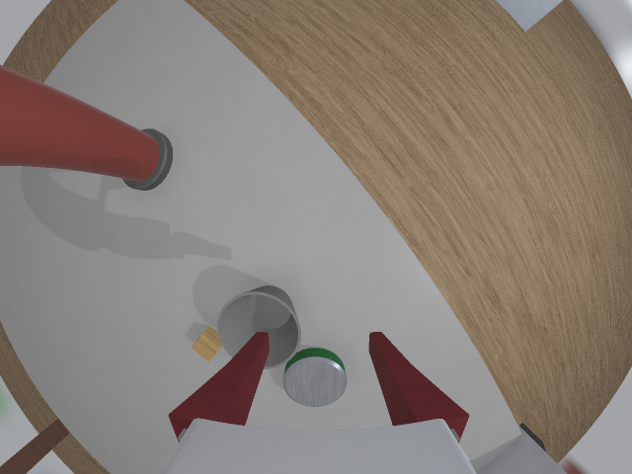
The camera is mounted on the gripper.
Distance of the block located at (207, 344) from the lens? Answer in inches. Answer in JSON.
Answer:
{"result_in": 11.9}
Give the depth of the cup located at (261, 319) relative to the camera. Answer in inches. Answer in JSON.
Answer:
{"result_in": 12.9}
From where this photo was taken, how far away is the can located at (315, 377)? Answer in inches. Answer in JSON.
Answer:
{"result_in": 11.9}
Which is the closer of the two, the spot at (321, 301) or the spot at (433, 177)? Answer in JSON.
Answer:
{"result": "spot at (321, 301)"}
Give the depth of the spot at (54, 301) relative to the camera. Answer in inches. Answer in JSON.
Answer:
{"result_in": 12.8}
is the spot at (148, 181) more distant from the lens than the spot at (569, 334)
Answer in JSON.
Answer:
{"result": false}
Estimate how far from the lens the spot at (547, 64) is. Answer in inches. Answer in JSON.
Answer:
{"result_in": 45.0}
